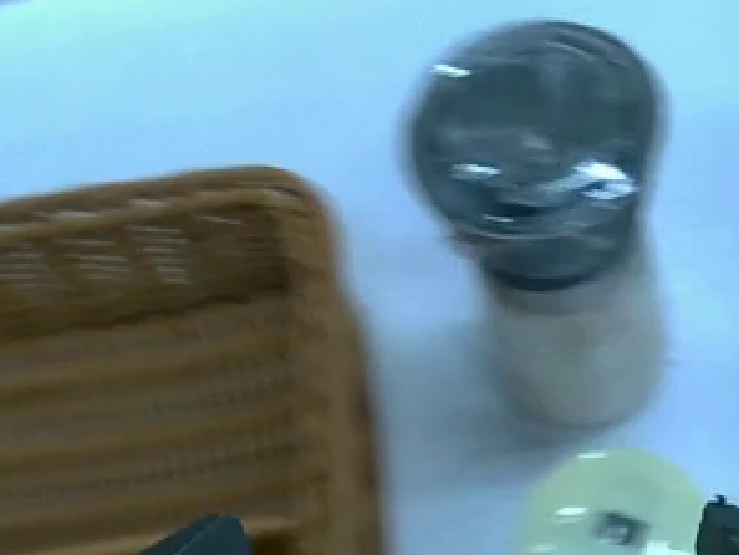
How do point column 158, row 143 and point column 737, row 100 compare, which is closer to the camera?
=> point column 737, row 100
Please give distance of point column 158, row 143 from point column 352, row 65. (in inches) Just the number.
=> 3.5
Tell me how far into the scene point column 3, row 339 sits, measured from the camera. (in inches) Just the number.
=> 15.9
